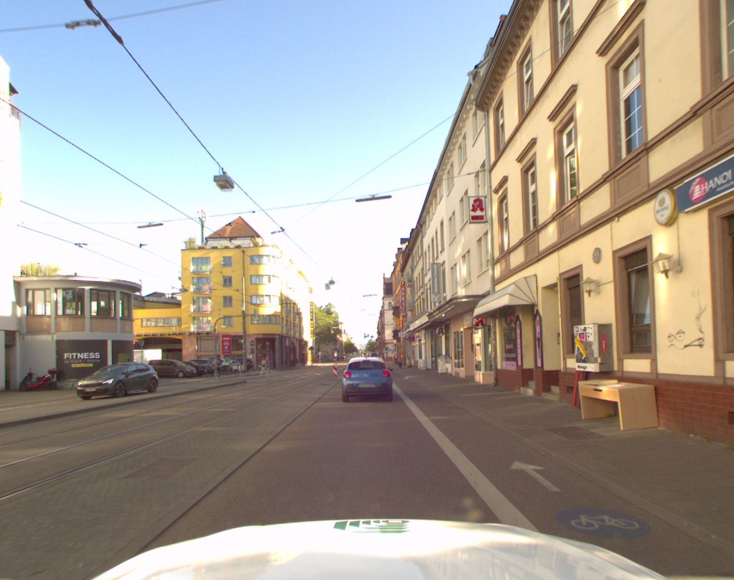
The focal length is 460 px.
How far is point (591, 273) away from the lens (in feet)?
35.6

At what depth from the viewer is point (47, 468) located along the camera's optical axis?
22.5 ft

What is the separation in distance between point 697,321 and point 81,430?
1302cm

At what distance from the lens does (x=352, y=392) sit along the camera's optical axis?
14394 mm

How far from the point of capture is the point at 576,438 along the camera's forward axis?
759cm

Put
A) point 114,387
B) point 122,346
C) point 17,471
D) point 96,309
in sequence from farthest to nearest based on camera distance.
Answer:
point 96,309 > point 122,346 > point 114,387 > point 17,471

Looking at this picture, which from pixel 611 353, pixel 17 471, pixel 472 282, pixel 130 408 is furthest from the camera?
pixel 472 282

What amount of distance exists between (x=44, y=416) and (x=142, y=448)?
23.2 ft

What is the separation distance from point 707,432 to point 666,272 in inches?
104

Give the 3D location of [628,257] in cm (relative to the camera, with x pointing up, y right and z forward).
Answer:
(60, 524, 944)

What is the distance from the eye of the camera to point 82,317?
2754cm

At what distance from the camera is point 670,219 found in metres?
7.97

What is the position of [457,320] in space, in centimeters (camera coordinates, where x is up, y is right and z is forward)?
(-182, 525, 2699)

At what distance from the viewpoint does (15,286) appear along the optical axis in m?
27.2

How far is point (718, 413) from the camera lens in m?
6.67

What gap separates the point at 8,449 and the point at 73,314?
27852 mm

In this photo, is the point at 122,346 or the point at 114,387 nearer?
the point at 114,387

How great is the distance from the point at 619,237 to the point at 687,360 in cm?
305

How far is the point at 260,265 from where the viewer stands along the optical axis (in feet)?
212

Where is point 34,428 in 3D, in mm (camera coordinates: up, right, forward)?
(-3549, -8599, 11601)

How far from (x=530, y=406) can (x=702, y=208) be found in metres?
6.30

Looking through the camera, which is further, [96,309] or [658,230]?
[96,309]
